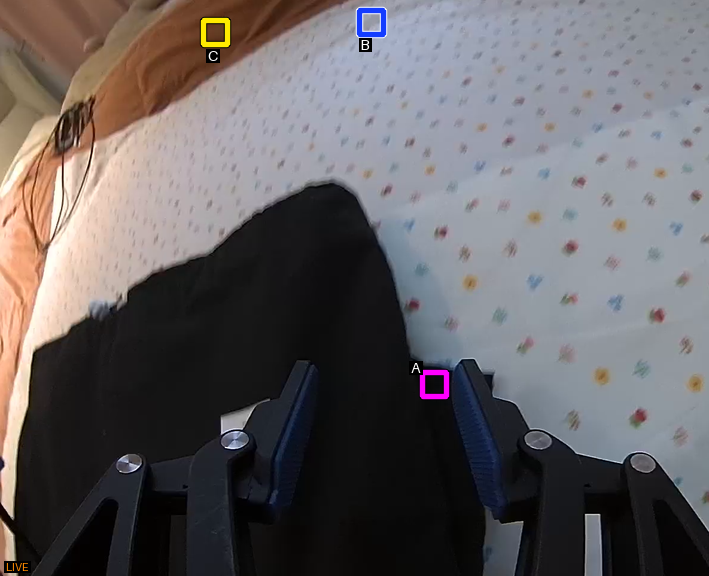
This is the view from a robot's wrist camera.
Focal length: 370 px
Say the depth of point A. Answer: 155 mm
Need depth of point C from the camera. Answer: 518 mm
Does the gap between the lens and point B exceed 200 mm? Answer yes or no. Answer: yes
